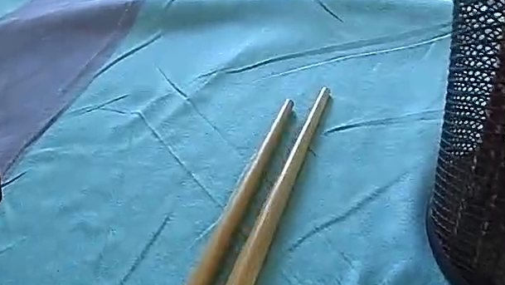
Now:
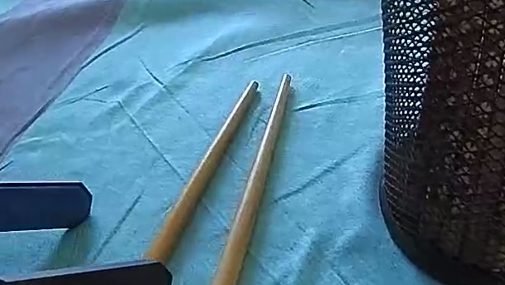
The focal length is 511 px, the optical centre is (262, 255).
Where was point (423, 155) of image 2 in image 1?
[481, 189]
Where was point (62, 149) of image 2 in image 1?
[78, 162]
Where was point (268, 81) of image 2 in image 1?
[301, 98]
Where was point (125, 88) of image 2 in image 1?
[145, 99]
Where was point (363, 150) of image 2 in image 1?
[406, 178]
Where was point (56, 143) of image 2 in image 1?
[71, 155]
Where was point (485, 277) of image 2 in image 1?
out of view
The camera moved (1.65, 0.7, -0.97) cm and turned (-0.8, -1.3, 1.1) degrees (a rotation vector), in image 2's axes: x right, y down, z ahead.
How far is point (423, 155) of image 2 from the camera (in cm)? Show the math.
Match in image 1: (481, 189)
Lens distortion: too large to triangulate
Depth ≈ 12.2 cm
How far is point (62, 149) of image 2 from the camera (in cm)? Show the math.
Match in image 1: (78, 162)
Lens distortion: too large to triangulate
Depth ≈ 21.1 cm
